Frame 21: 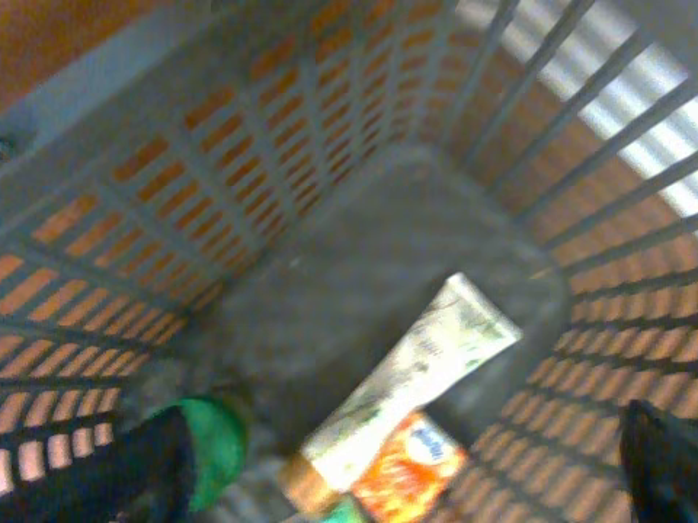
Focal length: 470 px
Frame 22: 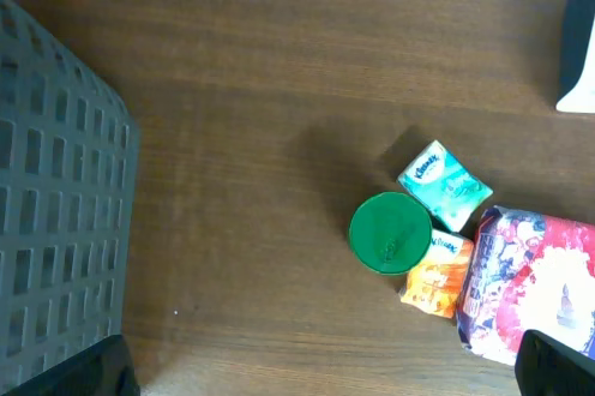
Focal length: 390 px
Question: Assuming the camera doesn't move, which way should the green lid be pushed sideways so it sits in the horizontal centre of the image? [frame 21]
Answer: right

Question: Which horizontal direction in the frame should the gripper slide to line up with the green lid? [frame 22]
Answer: right

